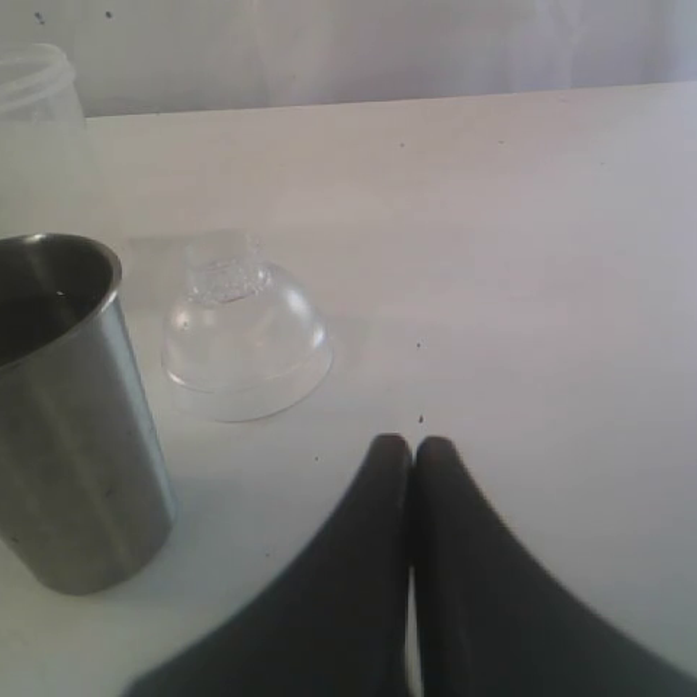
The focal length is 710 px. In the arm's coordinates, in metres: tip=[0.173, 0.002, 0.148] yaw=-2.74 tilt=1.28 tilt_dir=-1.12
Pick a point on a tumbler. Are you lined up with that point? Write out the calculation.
Tumbler: pixel (42, 408)
Spot straight below the gripper: below the image
Error right in the image ≈ -0.122 m
Error up in the image ≈ 0.090 m
Image right, in the arm's axes = (cos(yaw), sin(yaw)) = (cos(-2.74), sin(-2.74)) = (-0.920, -0.391)
Image up, in the arm's axes = (-sin(yaw), cos(yaw)) = (0.391, -0.920)
Move = error right × image right + error up × image up = -0.122 × (-0.920, -0.391) + 0.090 × (0.391, -0.920) = (0.147, -0.035) m
New position = tip + move = (0.173, 0.002) + (0.147, -0.035) = (0.320, -0.033) m
Length of the move = √(0.147² + (-0.035)²) = 0.151 m
Lined up (within 0.02 m)? 0.151 ≥ 0.02, so no
